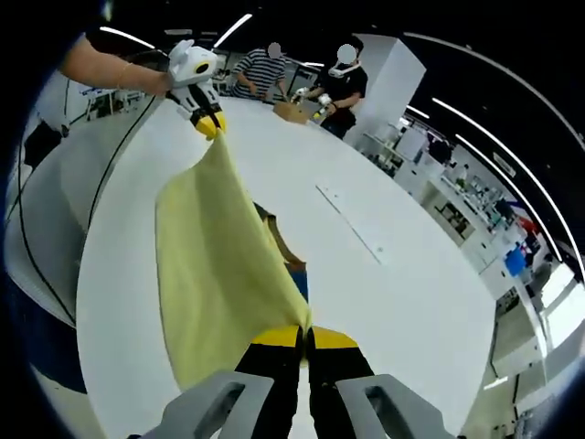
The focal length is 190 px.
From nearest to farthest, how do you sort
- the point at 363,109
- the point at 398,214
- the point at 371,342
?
the point at 371,342
the point at 398,214
the point at 363,109

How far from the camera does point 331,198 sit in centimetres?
52.5

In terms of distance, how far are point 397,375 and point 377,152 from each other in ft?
10.165

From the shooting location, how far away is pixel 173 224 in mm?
242

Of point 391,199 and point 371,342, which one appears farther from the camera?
point 391,199

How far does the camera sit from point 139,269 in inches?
7.83

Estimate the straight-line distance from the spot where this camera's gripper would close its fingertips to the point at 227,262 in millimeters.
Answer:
97

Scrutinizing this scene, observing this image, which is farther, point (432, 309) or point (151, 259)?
point (432, 309)

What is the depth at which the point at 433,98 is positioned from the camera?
11.055ft

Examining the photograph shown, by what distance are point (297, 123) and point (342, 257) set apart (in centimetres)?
109.4

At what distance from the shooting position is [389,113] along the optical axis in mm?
2495

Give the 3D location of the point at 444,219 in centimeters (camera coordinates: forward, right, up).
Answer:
(365.3, 336.9, 38.8)

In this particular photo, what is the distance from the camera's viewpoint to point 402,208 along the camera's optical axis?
2.254ft

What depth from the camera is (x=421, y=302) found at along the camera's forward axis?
1.176 feet

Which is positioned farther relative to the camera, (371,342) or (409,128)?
(409,128)

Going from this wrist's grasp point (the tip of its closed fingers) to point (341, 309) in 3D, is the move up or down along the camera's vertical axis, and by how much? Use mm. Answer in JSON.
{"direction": "down", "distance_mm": 62}

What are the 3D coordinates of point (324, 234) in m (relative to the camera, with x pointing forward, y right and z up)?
(0.406, 0.050, 0.002)

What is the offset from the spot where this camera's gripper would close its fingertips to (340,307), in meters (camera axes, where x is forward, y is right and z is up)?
(0.161, 0.051, -0.059)

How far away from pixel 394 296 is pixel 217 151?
0.409m

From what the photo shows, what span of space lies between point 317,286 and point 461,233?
185.15 inches

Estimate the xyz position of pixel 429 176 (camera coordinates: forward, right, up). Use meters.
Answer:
(1.877, 1.526, 0.711)

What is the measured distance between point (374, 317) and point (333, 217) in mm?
255

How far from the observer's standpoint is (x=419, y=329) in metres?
0.300

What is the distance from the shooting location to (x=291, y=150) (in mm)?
699

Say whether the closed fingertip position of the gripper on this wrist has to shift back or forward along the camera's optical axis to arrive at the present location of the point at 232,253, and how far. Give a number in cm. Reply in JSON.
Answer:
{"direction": "forward", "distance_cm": 4.1}

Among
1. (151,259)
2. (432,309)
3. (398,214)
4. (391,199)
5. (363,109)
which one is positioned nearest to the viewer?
(151,259)

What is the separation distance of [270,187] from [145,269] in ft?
1.101
